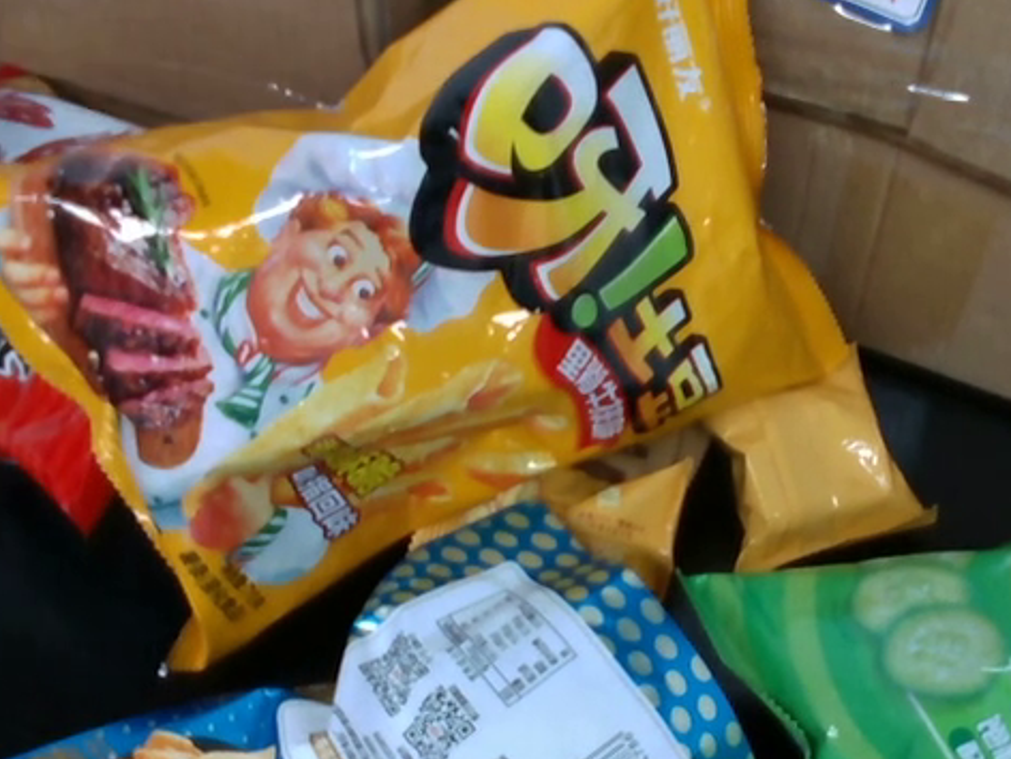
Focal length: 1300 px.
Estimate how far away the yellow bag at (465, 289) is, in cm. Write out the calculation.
True size: about 20.1 cm
Endpoints: (85, 407), (754, 200)
Size in the image = sqrt((754 - 85)^2 + (407 - 200)^2) = 700 px
Depth = focal length * true size / size in the image = 1300 * 20.1 / 700 = 37.3 cm
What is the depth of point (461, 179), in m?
0.349
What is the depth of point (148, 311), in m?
0.336
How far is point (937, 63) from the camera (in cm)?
38.1
